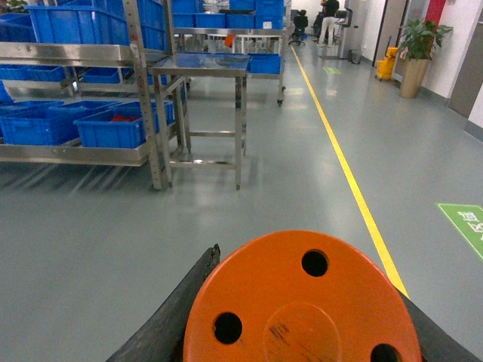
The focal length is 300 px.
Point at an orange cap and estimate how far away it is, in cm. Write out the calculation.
Position in the image: (301, 314)
Endpoints: (196, 296), (400, 296)
Span in the image = 400 - 196 = 204 px
True span ≈ 4.5 cm
Depth = focal length × true span / span in the image = 300 × 4.5 / 204 = 6.6 cm
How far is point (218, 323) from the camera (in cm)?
6.5
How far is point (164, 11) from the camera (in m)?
2.06
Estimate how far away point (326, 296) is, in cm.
6.5
